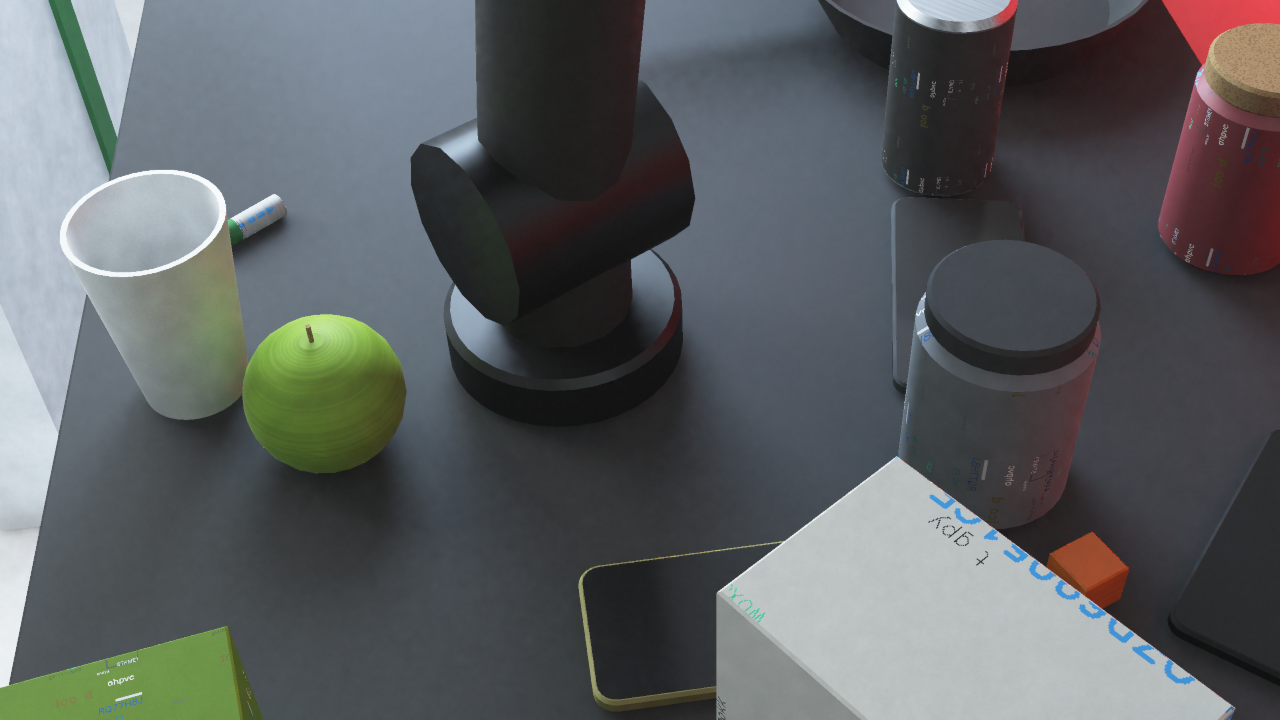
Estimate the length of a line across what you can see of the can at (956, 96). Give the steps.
Physical span ~ 6.4 cm
Opposite edges: (887, 90), (1001, 101)
Span in pixels = sqrt((1001 - 887)**2 + (101 - 90)**2) = 115 px
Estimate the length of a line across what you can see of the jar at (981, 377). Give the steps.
Physical span ~ 8.0 cm
Opposite edges: (910, 360), (1085, 403)
Span in pixels = sqrt((1085 - 910)**2 + (403 - 360)**2) = 180 px
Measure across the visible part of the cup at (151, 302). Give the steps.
Physical span ~ 7.1 cm
Opposite edges: (106, 328), (232, 258)
Span in pixels = sqrt((232 - 106)**2 + (328 - 258)**2) = 144 px
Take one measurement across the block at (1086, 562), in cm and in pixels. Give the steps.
Physical span ~ 3.3 cm
Opposite edges: (1064, 546), (1122, 589)
Span in pixels = sqrt((1122 - 1064)**2 + (589 - 546)**2) = 72 px
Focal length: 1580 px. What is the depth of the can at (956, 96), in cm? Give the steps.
Distance from the camera = focal length * physical span / span in pixels = 1580 * 6.4 / 115 = 87.9 cm
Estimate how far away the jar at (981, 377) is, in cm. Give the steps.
Distance from the camera = focal length * physical span / span in pixels = 1580 * 8.0 / 180 = 70.2 cm
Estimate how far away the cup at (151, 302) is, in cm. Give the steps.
Distance from the camera = focal length * physical span / span in pixels = 1580 * 7.1 / 144 = 77.9 cm
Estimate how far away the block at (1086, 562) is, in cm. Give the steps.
Distance from the camera = focal length * physical span / span in pixels = 1580 * 3.3 / 72 = 72.4 cm
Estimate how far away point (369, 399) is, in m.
0.76
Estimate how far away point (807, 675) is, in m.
0.35
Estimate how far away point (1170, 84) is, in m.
1.01
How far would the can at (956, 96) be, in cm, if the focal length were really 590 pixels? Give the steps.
Distance from the camera = focal length * physical span / span in pixels = 590 * 6.4 / 115 = 32.8 cm
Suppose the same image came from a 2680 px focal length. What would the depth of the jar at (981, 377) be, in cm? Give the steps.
Distance from the camera = focal length * physical span / span in pixels = 2680 * 8.0 / 180 = 119.1 cm
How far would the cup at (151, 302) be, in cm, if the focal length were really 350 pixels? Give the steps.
Distance from the camera = focal length * physical span / span in pixels = 350 * 7.1 / 144 = 17.3 cm
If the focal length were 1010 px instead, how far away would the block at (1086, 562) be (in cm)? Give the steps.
Distance from the camera = focal length * physical span / span in pixels = 1010 * 3.3 / 72 = 46.3 cm
